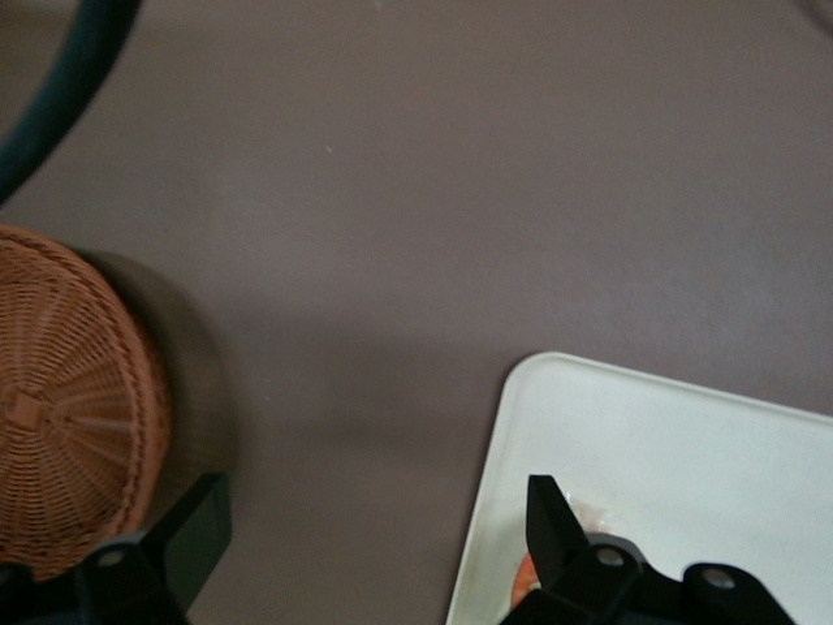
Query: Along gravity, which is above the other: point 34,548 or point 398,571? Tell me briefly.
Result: The one that's higher is point 34,548.
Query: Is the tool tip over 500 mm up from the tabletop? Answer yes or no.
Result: no
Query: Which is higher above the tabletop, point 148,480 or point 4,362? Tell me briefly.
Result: The one that's higher is point 148,480.
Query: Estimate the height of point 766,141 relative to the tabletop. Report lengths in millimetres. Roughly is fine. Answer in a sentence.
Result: Relative to the tabletop, the height of point 766,141 is 0 mm.
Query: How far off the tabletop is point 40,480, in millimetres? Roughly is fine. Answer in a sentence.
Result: Relative to the tabletop, the height of point 40,480 is 17 mm.
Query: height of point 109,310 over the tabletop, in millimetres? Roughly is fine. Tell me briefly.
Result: Measured up from the tabletop, point 109,310 is at 59 mm.
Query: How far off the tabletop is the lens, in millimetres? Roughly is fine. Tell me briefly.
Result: The lens's height over the tabletop is 365 mm.
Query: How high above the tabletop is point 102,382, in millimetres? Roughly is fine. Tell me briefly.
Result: Measured up from the tabletop, point 102,382 is at 18 mm.
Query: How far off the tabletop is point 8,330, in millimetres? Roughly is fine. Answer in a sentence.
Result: Relative to the tabletop, the height of point 8,330 is 18 mm.
